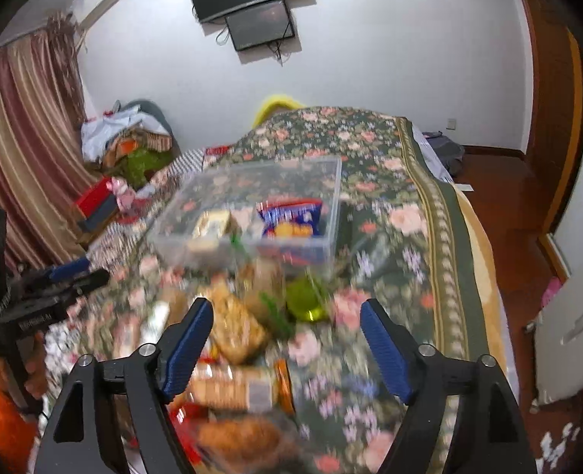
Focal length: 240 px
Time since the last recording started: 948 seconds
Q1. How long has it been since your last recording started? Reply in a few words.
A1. 948 seconds

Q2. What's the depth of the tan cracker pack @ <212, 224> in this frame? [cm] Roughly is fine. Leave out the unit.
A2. 33

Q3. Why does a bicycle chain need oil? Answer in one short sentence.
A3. Oil reduces friction and wear between the chain's moving parts and helps prevent rust.

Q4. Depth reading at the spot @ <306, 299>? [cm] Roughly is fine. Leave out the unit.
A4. 23

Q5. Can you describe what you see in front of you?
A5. Two black gripper fingers reach over a dark floral cloth holding a pale open bin and a pile of packaged items, with a white wall and a doorway behind.

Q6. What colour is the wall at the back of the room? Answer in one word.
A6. White

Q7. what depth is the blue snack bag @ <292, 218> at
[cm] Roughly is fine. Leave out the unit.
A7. 28

